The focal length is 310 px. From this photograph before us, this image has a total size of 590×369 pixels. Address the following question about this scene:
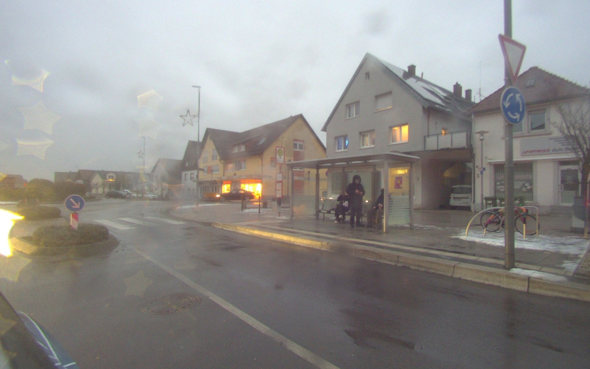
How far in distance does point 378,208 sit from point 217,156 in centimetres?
4529

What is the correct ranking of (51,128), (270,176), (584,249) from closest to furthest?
(584,249) < (51,128) < (270,176)

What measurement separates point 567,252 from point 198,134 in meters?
20.1

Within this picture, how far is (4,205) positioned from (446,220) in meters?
31.6

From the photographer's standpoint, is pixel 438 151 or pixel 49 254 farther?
pixel 438 151

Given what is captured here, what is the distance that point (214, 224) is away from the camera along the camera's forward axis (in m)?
11.7

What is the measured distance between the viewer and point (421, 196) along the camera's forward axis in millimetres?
22374

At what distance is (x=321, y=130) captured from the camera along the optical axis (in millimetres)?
30624

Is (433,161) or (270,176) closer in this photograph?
(433,161)

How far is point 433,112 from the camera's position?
23.2m

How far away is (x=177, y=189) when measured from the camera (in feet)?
249

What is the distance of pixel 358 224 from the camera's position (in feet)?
35.0

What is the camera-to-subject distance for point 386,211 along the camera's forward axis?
1020 centimetres

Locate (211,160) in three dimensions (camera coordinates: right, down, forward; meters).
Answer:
(-14.71, -4.10, 54.43)

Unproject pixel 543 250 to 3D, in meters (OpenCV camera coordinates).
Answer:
(5.16, 1.34, 6.54)

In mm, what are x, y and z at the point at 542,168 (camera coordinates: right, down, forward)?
(13970, -884, 17759)

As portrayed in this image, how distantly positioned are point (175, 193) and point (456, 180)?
65391mm

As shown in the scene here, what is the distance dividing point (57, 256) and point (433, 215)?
74.4 ft

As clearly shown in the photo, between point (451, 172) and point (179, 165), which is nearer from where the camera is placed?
point (451, 172)

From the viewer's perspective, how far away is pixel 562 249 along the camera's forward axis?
6620mm

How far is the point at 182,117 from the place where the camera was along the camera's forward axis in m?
21.9

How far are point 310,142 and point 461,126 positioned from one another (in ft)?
76.0

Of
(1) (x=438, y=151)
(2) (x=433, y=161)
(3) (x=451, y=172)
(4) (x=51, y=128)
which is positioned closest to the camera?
(4) (x=51, y=128)
